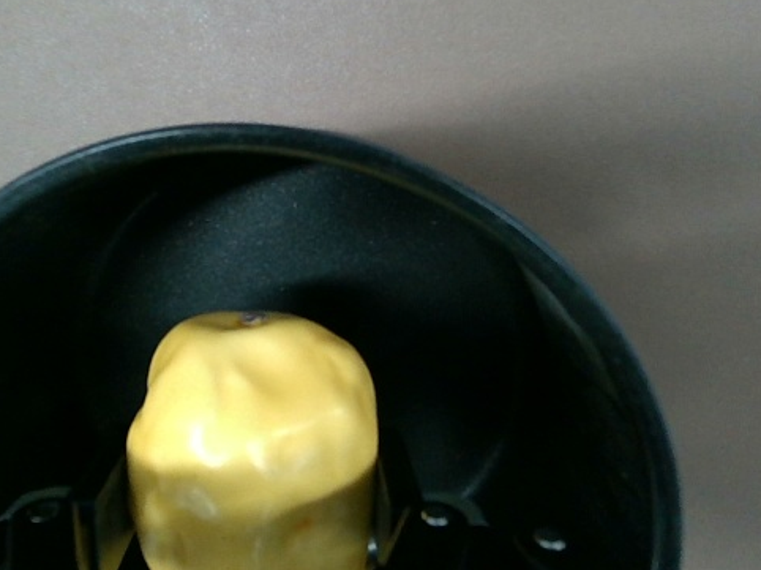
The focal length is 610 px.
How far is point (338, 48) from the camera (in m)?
0.18
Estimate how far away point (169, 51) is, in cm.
18.9
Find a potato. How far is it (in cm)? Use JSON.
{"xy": [253, 460], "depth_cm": 12.6}
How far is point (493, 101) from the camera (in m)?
0.18
